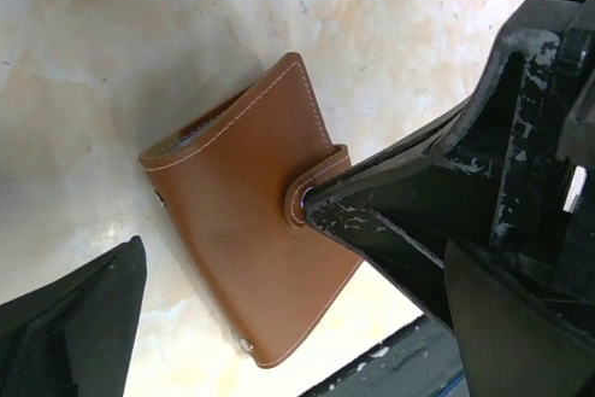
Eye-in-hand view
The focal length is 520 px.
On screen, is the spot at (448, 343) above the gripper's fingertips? no
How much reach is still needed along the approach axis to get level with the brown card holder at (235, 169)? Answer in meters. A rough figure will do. 0.04 meters
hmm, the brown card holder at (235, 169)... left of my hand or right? left
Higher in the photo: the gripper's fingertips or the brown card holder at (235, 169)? the brown card holder at (235, 169)
